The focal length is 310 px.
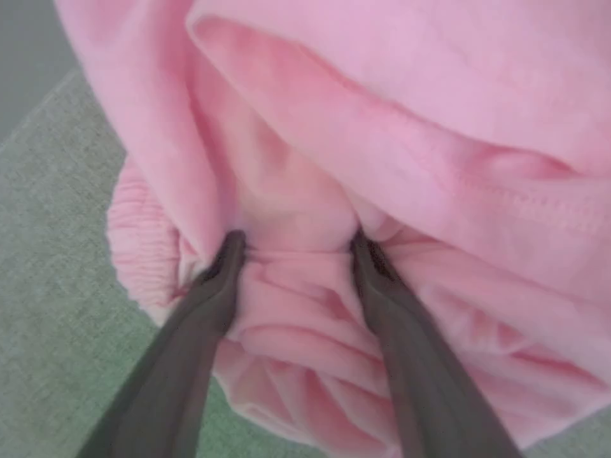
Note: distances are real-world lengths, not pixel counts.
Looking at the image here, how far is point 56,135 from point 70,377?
0.087 meters

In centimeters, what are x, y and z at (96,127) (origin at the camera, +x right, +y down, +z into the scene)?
(-7.6, -3.7, 10.7)

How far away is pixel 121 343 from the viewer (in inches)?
4.15

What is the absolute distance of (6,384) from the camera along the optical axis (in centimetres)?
10.3

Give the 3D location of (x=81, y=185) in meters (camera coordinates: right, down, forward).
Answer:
(-0.081, -0.016, 0.106)

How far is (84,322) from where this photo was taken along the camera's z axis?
0.105 m

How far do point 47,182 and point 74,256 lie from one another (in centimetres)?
2.9

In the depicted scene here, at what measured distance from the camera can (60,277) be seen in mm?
105

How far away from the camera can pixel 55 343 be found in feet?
0.342

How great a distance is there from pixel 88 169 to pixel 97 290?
0.044 m

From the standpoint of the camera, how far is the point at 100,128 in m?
0.106

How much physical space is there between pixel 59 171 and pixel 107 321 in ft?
0.187

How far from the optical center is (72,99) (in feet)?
0.354

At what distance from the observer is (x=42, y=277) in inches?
4.12

